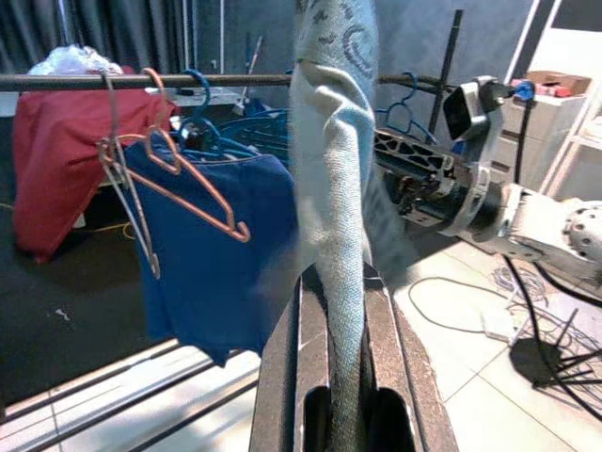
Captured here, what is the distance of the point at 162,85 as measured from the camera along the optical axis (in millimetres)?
436

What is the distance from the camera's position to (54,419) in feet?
2.93

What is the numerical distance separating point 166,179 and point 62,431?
746mm

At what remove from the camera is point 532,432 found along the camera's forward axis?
0.98 m

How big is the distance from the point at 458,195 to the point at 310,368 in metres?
0.25

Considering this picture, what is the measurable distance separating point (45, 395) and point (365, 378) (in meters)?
1.15

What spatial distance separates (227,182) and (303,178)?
0.40 m

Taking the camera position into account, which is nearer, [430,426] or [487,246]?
[430,426]

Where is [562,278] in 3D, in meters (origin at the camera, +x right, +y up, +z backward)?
(0.225, -0.048, -0.334)

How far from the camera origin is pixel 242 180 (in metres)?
0.48

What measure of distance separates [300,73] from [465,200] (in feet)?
0.69

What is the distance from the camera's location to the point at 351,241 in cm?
8.4

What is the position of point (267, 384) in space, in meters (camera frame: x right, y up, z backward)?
(-0.006, -0.028, -0.066)

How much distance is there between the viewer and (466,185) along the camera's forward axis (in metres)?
0.29

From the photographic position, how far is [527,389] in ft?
3.61

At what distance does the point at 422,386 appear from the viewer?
0.215 ft

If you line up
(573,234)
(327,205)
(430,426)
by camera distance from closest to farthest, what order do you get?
(430,426), (327,205), (573,234)

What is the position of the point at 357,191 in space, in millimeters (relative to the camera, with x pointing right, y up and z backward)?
(13, 8, -94)

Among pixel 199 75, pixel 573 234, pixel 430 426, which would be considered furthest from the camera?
pixel 199 75

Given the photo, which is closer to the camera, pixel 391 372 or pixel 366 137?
pixel 391 372

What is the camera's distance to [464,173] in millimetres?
288

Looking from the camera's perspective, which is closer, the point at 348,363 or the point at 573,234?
the point at 348,363

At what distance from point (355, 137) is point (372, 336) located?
5.4cm
